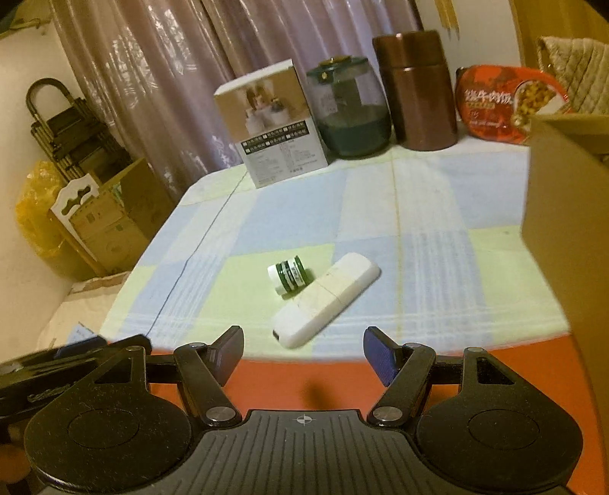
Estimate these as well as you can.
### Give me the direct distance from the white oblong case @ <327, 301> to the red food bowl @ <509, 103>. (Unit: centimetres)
Looks like 41.8 centimeters.

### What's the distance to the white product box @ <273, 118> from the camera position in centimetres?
Estimated at 39.9 centimeters.

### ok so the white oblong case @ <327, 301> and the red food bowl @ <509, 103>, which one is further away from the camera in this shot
Probably the red food bowl.

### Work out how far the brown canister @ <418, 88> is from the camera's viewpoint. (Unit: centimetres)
The brown canister @ <418, 88> sits about 33.8 centimeters away.

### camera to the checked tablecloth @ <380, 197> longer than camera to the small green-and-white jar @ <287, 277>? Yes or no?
yes

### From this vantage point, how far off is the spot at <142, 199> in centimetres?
I'd estimate 99.4 centimeters.

